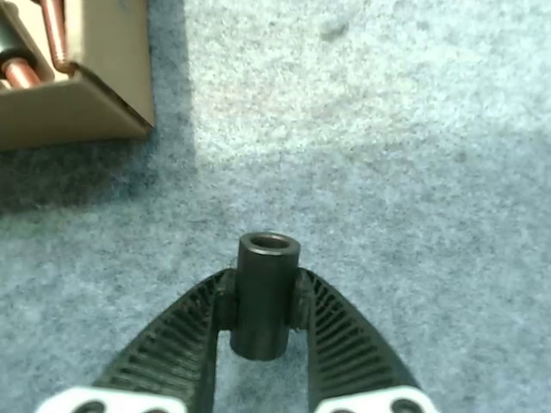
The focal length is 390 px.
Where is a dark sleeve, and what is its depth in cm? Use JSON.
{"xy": [263, 293], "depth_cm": 11.3}
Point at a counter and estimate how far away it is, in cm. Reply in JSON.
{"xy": [387, 129], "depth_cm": 15.1}
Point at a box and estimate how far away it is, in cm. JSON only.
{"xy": [77, 103], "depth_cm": 11.8}
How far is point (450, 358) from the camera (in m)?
0.139
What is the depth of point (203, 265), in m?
0.147
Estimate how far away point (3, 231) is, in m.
0.152
